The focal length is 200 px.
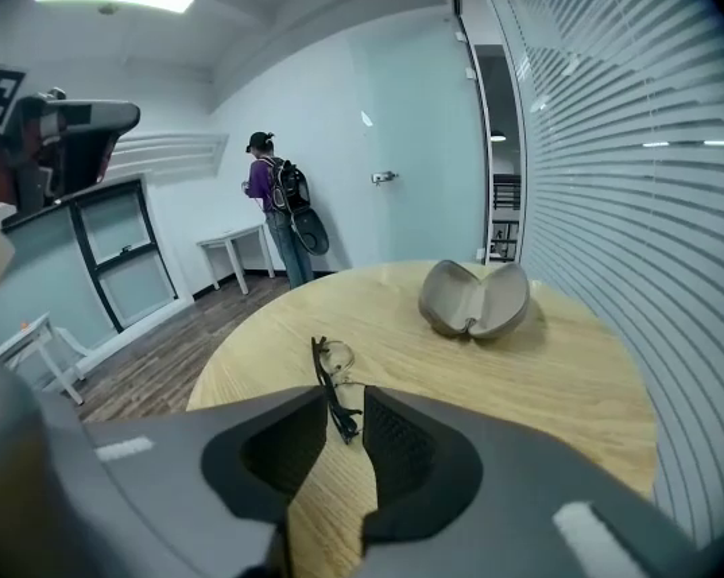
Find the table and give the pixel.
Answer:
(560, 391)

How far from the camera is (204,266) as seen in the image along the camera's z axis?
2428mm

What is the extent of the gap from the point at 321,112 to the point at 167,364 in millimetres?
2584

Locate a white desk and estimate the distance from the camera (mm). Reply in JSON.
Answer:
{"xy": [231, 237], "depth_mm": 2013}

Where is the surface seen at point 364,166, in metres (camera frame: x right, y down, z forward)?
(0.036, -1.065, 1.616)

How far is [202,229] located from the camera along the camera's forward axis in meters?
2.34

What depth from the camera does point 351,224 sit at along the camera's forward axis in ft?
6.32

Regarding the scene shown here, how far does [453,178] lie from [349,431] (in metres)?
1.73

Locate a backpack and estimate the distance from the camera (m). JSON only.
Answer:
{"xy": [275, 201], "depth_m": 1.501}

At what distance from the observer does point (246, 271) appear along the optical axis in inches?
115.78

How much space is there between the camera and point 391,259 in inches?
75.61

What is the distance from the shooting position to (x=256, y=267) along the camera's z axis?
279.6 centimetres

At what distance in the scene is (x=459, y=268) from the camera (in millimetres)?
348

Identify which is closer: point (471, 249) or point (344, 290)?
point (344, 290)

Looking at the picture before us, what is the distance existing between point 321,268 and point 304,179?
3.368ft

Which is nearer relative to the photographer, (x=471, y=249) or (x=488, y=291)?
(x=488, y=291)

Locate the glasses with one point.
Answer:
[332,386]

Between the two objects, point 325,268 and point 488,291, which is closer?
point 488,291

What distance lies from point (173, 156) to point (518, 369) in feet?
11.46

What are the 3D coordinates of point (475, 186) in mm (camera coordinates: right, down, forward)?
(868, -770, 1360)

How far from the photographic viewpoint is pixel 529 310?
0.27 m
